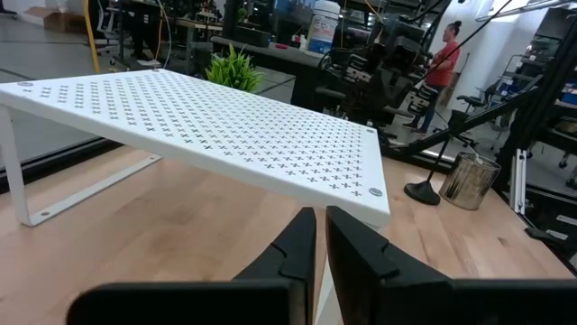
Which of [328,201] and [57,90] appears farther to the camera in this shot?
[57,90]

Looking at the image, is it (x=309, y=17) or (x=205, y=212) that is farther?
(x=309, y=17)

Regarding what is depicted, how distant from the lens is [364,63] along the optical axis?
0.607 metres

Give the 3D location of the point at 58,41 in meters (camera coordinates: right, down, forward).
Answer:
(-3.401, -1.817, 4.221)

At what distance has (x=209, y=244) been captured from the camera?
31.9 cm

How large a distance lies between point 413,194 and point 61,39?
557.5cm

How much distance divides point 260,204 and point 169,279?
0.551 ft

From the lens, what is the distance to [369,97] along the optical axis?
1.842ft

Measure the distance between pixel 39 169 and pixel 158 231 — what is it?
0.597 feet

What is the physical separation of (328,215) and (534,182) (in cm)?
87.3

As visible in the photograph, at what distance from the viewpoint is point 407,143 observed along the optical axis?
75.8 centimetres

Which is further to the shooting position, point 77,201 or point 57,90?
point 77,201

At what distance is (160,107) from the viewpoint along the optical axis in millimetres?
272

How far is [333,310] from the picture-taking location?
235mm

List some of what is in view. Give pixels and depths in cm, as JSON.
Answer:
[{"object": "table", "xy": [297, 61], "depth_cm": 104.4}]

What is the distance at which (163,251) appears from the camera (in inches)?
11.64

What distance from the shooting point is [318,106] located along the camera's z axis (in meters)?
1.084

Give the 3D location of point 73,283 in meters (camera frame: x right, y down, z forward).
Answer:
(-0.182, 0.099, 0.241)
